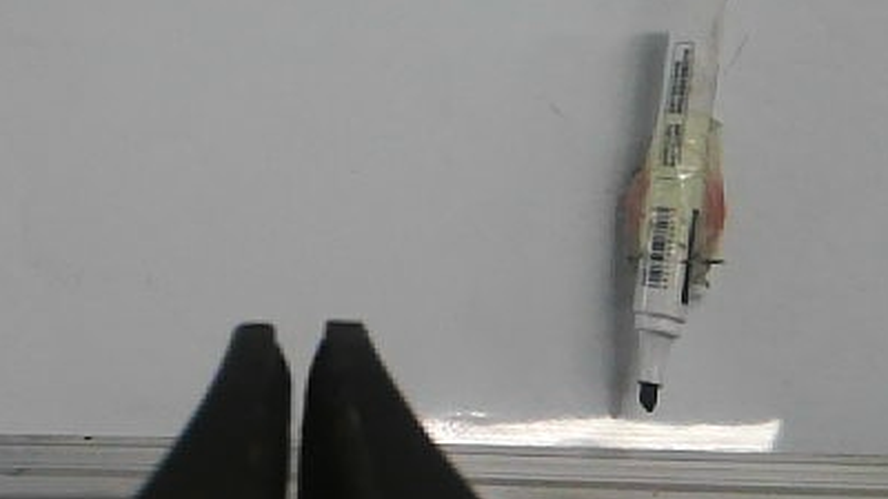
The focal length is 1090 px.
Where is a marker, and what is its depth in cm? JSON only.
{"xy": [680, 218], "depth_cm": 31.9}
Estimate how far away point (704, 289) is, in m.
0.334
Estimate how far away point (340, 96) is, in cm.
35.6
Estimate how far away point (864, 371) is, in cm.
32.6
